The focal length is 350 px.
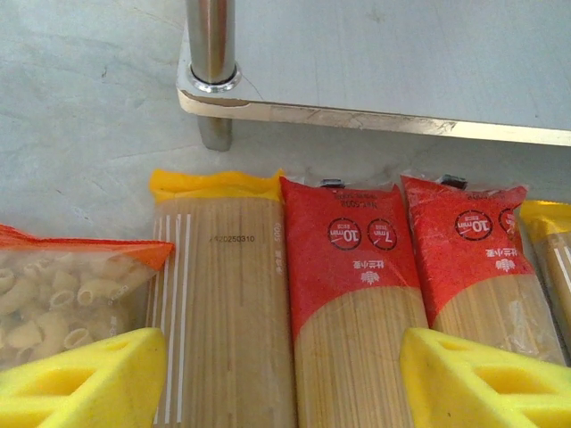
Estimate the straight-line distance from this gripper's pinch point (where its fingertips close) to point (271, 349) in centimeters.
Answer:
9.9

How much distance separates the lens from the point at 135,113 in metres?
0.263

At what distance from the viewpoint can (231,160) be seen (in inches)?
10.12

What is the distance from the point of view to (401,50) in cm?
23.5

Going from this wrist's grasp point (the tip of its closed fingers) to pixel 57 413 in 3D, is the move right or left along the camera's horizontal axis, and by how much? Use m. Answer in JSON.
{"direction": "left", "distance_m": 0.036}

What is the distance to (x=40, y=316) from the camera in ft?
0.508

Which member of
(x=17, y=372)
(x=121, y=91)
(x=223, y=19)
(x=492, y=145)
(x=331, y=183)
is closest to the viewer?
(x=17, y=372)

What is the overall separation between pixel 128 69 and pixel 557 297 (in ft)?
1.163

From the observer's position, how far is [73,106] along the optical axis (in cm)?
25.8

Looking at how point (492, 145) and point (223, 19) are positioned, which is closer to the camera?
point (223, 19)

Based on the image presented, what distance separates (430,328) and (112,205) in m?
0.215

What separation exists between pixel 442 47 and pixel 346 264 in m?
0.168

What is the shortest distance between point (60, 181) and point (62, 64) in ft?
0.351

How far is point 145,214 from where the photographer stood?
231 mm

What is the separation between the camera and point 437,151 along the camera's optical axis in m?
0.288

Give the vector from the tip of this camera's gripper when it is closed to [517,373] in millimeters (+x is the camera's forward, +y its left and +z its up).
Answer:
(-24, -46, 4)

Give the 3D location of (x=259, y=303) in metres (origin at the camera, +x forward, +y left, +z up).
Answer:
(0.192, 0.012, -0.048)

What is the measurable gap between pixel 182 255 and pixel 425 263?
0.149 metres

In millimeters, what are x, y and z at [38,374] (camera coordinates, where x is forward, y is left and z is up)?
(67, 47, -31)

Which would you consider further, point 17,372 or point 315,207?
point 315,207

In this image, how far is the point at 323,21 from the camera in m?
0.236

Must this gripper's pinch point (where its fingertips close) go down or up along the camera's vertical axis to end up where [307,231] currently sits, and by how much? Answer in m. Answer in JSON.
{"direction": "up", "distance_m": 0.025}

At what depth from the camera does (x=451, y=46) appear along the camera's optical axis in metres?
0.244

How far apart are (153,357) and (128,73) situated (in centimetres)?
26.0

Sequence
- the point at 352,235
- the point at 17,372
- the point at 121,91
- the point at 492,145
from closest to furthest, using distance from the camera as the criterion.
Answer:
the point at 17,372
the point at 352,235
the point at 121,91
the point at 492,145

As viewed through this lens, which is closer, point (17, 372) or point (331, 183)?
point (17, 372)

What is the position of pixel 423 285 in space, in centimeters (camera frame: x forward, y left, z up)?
(21.7, -8.9, -4.4)
